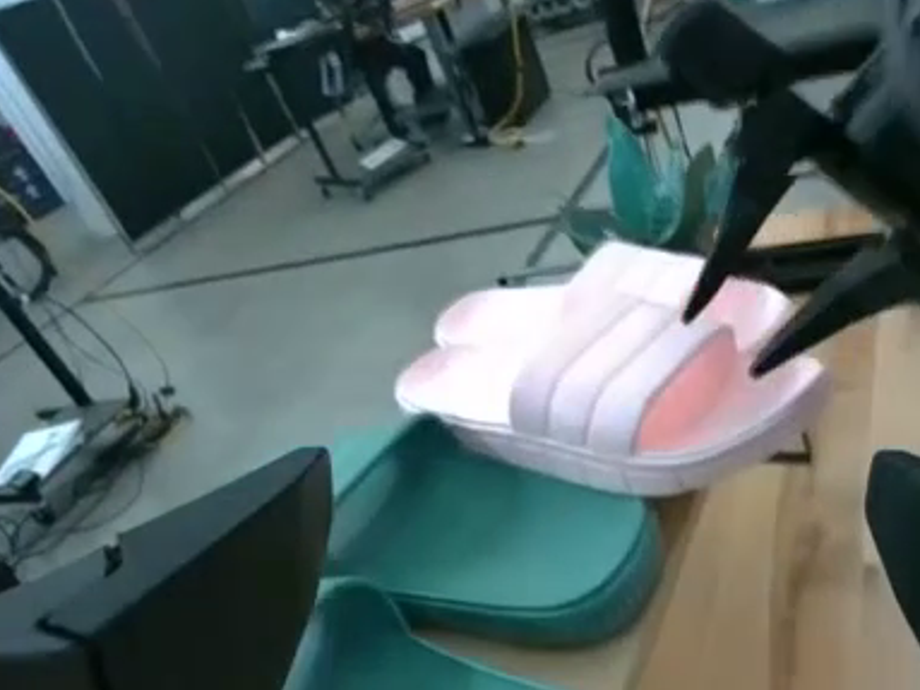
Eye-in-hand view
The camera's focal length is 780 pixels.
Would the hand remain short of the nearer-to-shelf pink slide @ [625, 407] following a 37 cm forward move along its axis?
no
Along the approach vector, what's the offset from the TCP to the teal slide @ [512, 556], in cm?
20.0 cm or so.
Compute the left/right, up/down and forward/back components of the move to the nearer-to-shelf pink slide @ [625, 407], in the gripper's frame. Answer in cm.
It's 3.1 cm right, 9.0 cm down and 22.5 cm forward.
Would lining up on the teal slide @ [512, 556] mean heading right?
no
